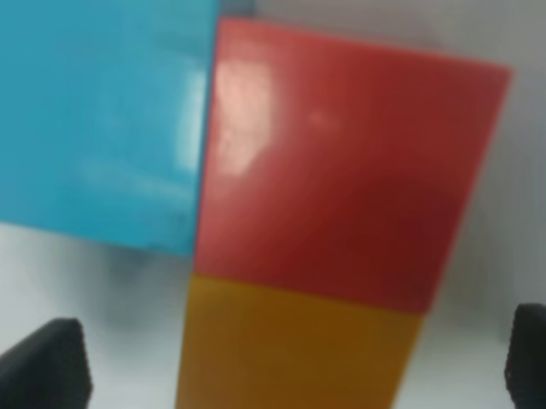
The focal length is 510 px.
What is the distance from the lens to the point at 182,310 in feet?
0.45

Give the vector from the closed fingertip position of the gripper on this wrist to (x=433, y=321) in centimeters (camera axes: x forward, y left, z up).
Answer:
(1.2, -3.7, 0.2)

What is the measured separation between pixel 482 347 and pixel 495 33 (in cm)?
7.6

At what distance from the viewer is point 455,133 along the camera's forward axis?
0.280 feet

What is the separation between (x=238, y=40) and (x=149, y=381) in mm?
102

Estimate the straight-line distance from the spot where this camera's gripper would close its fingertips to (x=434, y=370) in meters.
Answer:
0.04

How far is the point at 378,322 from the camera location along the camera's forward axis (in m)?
0.10

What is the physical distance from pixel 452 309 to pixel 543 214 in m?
0.03

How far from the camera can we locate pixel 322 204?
3.59 inches

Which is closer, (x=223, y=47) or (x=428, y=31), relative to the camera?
(x=223, y=47)

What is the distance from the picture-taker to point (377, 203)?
90 mm

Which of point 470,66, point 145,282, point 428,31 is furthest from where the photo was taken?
point 145,282

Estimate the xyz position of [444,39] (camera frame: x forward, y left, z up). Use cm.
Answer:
(10.8, -3.6, 3.5)

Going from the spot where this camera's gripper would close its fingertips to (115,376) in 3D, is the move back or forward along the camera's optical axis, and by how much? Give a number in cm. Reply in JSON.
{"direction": "forward", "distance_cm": 2.7}

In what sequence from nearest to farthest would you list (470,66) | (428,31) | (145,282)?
(470,66), (428,31), (145,282)

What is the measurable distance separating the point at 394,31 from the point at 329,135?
0.04m

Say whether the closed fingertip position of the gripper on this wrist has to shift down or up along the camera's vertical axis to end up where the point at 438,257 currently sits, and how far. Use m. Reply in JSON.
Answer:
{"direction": "up", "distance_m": 0.022}

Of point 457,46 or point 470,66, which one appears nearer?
point 470,66

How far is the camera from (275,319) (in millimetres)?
101

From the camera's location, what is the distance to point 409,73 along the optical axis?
8.3 centimetres

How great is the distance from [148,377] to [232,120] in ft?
0.29

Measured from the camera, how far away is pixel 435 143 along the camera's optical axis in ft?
0.28

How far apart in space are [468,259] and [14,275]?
0.382 feet

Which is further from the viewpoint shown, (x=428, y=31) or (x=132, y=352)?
(x=132, y=352)

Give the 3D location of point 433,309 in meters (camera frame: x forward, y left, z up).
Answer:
(0.130, -0.041, -0.026)

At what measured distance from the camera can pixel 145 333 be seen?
5.53 inches

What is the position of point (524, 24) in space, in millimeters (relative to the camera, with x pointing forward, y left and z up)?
(105, -51, 37)
